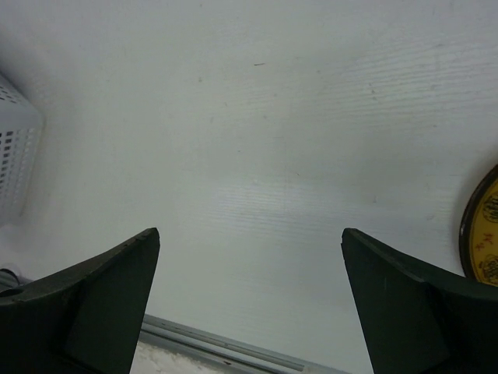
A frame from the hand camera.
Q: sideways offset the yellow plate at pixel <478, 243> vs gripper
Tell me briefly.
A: 152 mm right, more or less.
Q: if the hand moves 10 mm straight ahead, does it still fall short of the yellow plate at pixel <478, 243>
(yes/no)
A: Yes.
